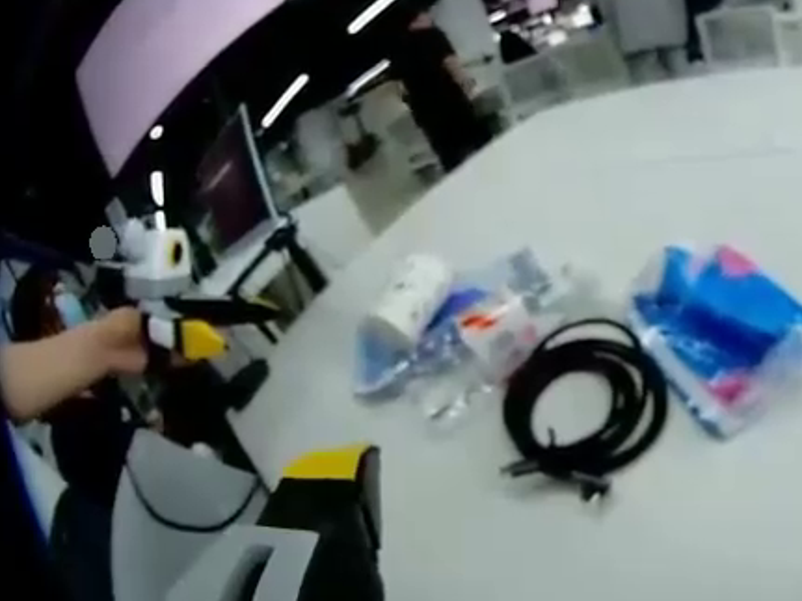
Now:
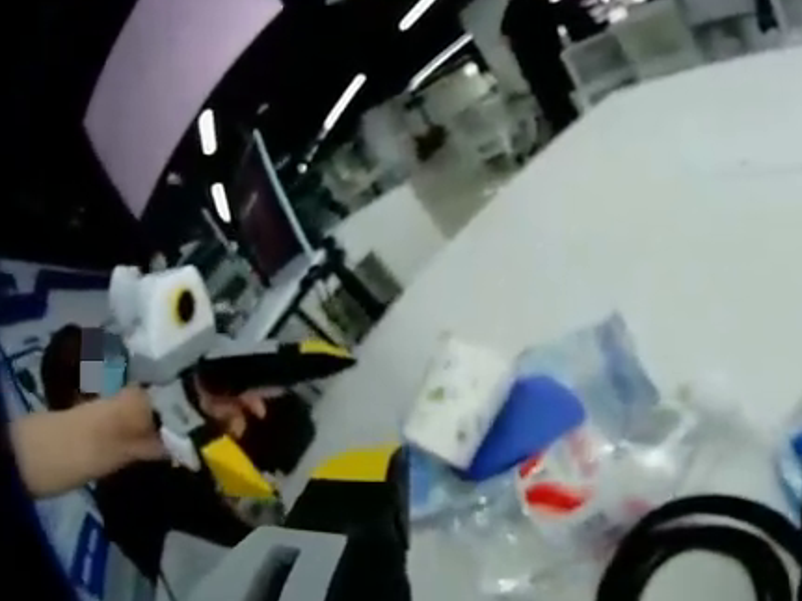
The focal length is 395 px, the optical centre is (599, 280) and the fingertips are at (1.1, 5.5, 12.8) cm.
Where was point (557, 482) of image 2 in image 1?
[481, 312]
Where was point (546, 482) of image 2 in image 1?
[475, 313]
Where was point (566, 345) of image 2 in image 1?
[489, 268]
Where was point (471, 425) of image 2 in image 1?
[421, 308]
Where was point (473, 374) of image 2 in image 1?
[425, 274]
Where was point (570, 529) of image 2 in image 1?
[488, 343]
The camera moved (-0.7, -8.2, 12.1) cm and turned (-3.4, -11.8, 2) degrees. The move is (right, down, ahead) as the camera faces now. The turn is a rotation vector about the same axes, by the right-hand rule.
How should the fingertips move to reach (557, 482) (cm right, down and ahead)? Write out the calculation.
Same point in image 1: (481, 312)
Lens distortion: too large to triangulate
Depth ≈ 16.0 cm
Right of the camera ≈ -1.9 cm
Down from the camera ≈ 9.1 cm
Offset = (right, down, depth) − fingertips = (-1.9, 9.1, 16.0) − (1.1, 5.5, 12.8) = (-3.0, 3.6, 3.2) cm
Would closing now pinch that exact spot? no
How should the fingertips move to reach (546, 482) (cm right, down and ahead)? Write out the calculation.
Same point in image 1: (475, 313)
Lens distortion: too large to triangulate
Depth ≈ 16.2 cm
Right of the camera ≈ -2.4 cm
Down from the camera ≈ 9.2 cm
Offset = (right, down, depth) − fingertips = (-2.4, 9.2, 16.2) − (1.1, 5.5, 12.8) = (-3.5, 3.7, 3.4) cm
Would closing now pinch that exact spot? no
